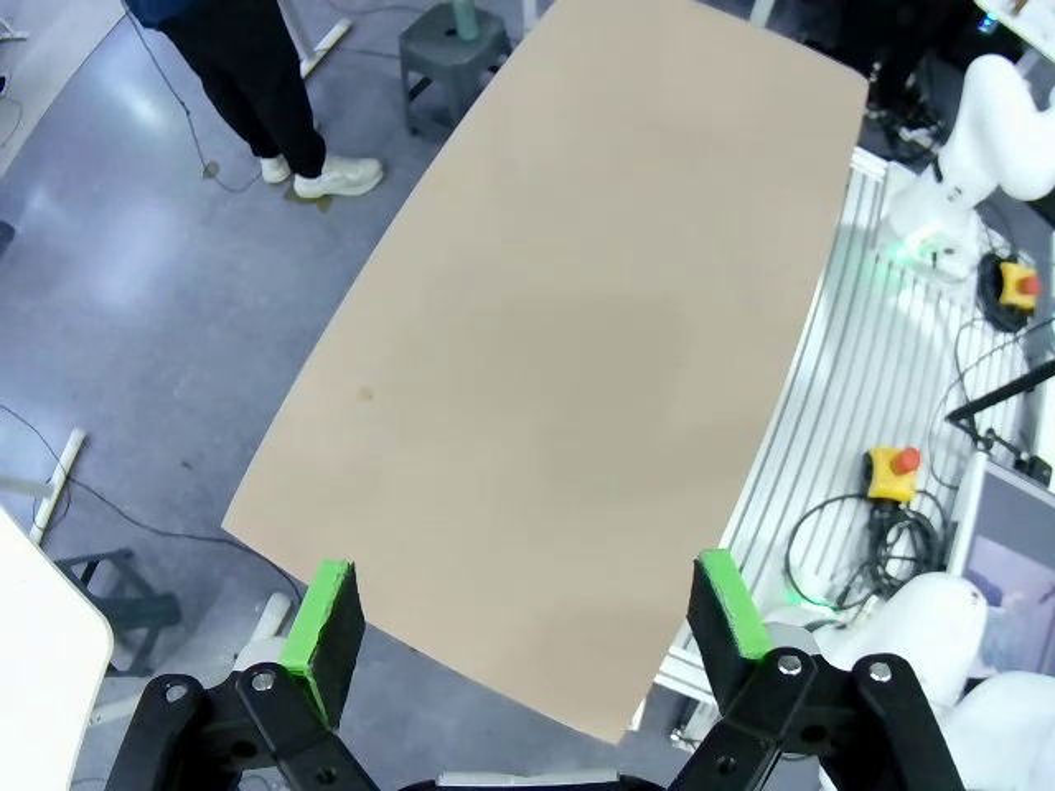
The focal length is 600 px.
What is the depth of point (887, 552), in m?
0.82
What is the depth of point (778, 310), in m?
0.78
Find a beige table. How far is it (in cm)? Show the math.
Pixel: (561, 365)
Edge pixels: (384, 237), (766, 428)
Span in the image = √((766 - 384)² + (428 - 237)²) = 427 px
Real span ≈ 59.5 cm
Distance = focal length × real span / span in the image = 600 × 59.5 / 427 = 83.6 cm
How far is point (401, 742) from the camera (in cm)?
148.1
